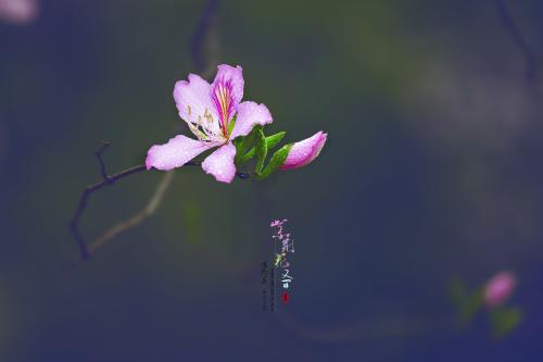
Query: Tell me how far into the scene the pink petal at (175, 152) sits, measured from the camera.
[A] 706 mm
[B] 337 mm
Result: A
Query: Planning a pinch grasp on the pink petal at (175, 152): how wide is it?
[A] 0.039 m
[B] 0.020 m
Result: B
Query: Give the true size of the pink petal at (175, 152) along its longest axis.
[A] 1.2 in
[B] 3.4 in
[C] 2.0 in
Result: C
